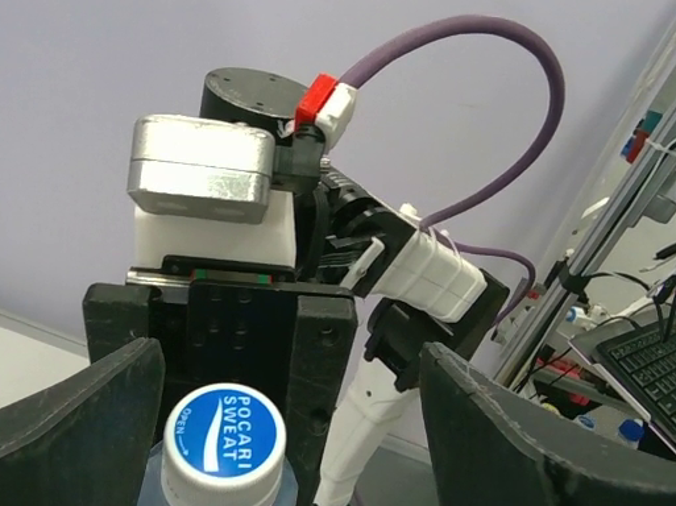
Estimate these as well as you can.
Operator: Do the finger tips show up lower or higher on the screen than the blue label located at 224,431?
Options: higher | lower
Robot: higher
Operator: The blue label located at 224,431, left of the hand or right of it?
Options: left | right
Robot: left
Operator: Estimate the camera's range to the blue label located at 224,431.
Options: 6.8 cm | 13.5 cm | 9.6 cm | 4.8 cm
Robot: 13.5 cm
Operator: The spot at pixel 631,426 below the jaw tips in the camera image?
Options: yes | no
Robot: yes
